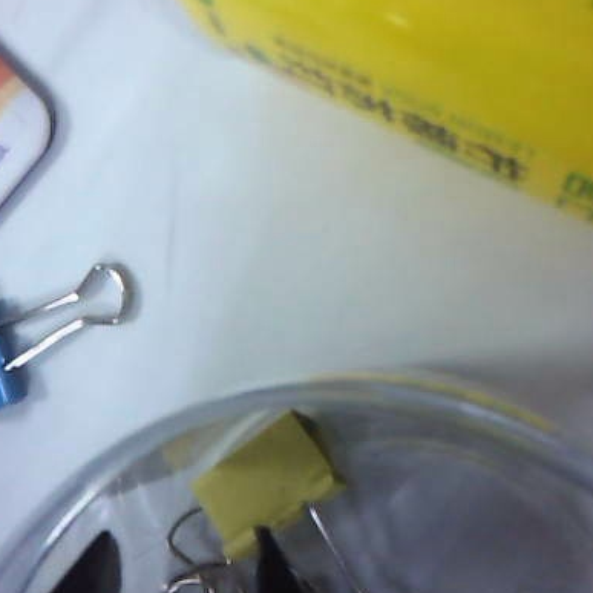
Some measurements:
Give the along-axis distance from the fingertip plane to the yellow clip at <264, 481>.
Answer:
Around 27 mm to go.
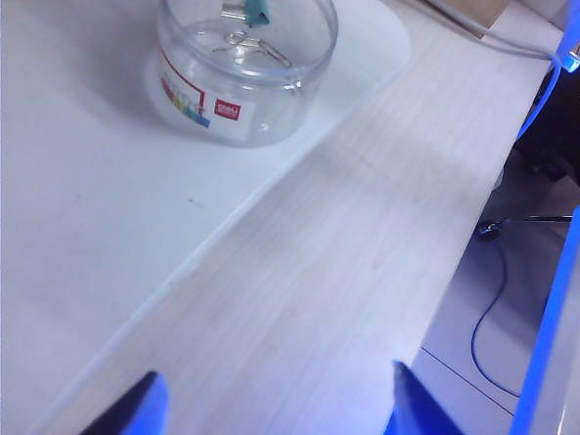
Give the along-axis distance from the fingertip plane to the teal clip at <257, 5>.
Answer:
Around 285 mm to go.
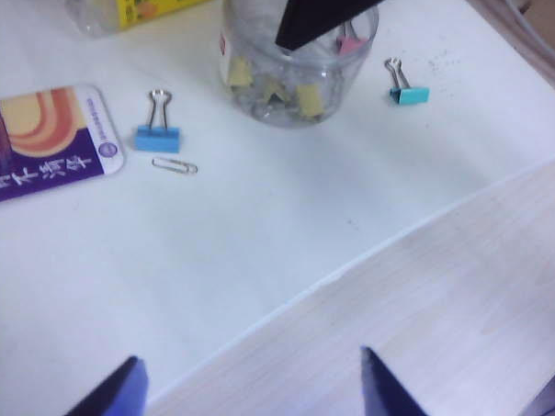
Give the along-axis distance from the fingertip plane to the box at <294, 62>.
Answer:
Around 194 mm to go.
